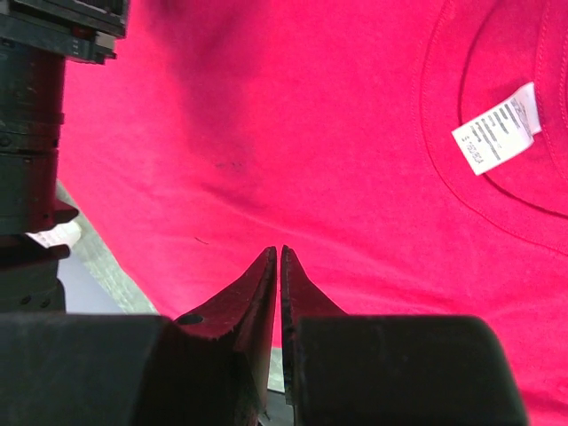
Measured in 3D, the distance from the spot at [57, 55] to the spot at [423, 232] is 9.6 in.
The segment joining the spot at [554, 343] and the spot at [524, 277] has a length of 2.2 in.
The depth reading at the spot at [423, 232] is 9.4 in.
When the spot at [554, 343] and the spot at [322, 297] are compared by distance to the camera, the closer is the spot at [322, 297].
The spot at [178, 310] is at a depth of 23.4 in.
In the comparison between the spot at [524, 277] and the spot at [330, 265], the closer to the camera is the spot at [524, 277].
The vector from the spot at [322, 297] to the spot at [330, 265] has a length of 8.8 in.
